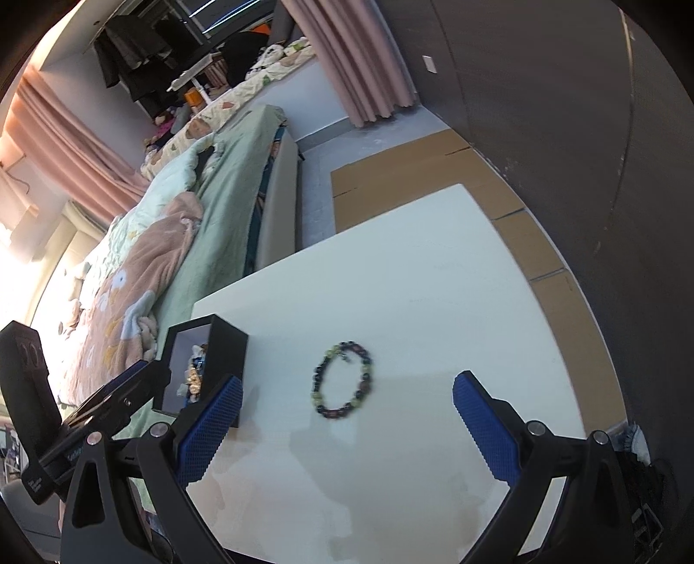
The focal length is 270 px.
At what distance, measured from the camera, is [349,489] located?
181 millimetres

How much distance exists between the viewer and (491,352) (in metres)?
0.187

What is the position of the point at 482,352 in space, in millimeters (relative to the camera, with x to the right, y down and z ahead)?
(108, 44, 191)

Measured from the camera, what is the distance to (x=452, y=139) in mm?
1050

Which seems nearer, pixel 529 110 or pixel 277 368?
pixel 277 368

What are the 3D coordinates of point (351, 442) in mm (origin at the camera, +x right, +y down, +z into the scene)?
(3, 123, 203)

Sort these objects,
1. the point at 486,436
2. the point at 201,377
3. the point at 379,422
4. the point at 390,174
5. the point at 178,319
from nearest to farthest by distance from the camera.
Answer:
1. the point at 486,436
2. the point at 379,422
3. the point at 201,377
4. the point at 178,319
5. the point at 390,174

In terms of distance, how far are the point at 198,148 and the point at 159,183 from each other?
0.679ft

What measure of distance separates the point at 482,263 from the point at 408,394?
136 mm

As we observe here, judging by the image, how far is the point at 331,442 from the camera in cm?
20.9

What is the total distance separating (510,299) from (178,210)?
2.480ft

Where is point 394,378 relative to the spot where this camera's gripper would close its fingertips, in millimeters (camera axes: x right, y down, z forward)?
(39, 32, 86)

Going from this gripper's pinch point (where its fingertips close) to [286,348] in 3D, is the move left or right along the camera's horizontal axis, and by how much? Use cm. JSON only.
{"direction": "left", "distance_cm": 6.7}

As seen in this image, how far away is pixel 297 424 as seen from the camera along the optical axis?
0.231 m

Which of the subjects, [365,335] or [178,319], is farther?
[178,319]

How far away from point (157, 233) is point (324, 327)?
22.67 inches

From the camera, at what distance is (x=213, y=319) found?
10.47 inches

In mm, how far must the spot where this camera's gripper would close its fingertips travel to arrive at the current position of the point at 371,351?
111

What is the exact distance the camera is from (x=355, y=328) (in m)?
0.256

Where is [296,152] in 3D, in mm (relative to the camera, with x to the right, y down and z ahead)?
(-296, -854, 1389)

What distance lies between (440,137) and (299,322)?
126.0cm

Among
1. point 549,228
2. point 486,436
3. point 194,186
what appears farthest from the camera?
point 194,186

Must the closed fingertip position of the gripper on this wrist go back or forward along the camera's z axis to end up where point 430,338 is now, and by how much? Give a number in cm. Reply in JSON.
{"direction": "forward", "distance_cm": 8.9}

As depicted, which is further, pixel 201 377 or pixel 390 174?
pixel 390 174

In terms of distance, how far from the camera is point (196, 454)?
0.209ft

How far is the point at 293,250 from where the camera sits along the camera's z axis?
3.002 feet

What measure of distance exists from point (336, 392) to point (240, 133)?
121.8 cm
